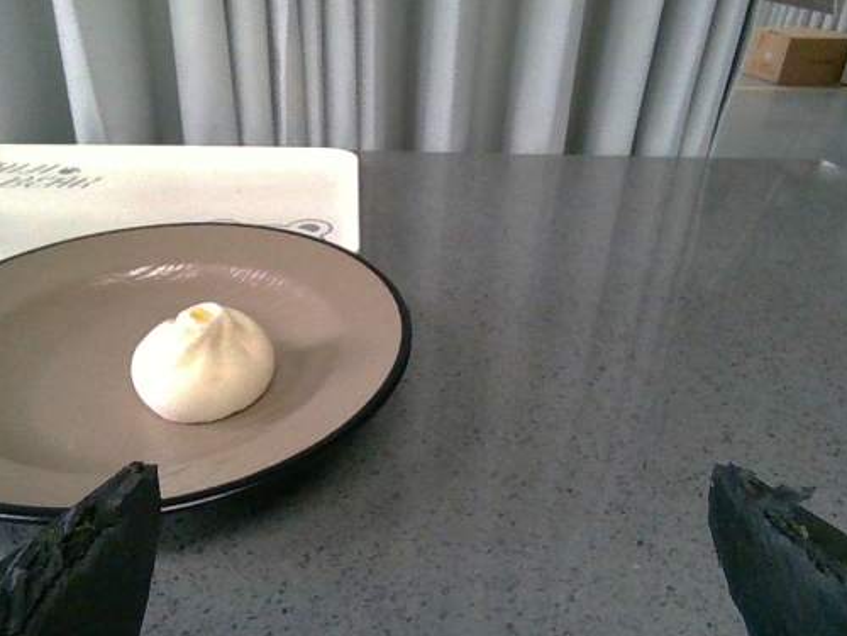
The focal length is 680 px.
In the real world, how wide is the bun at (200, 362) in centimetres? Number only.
5.8
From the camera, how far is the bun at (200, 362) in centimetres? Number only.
26.2
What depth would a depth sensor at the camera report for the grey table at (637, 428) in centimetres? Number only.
31.7
